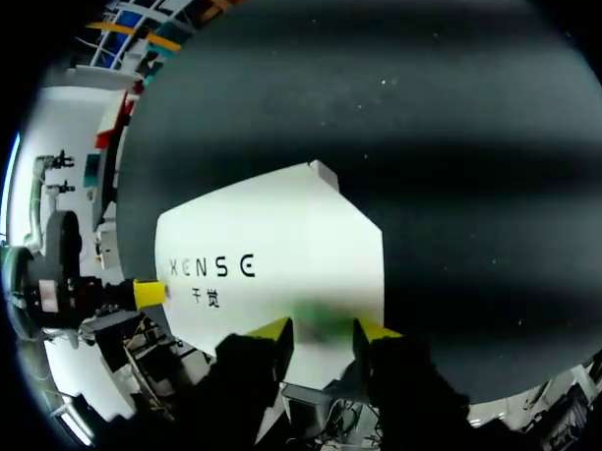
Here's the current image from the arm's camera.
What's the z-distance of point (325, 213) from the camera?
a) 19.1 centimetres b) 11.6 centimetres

b

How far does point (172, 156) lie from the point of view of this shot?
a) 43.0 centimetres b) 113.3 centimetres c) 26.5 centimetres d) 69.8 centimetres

c

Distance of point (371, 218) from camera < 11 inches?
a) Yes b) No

a

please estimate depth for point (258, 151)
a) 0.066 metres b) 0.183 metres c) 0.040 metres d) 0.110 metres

b

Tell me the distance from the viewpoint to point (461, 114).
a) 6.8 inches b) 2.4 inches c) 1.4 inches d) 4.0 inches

d

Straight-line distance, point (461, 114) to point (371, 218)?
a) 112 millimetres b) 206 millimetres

a

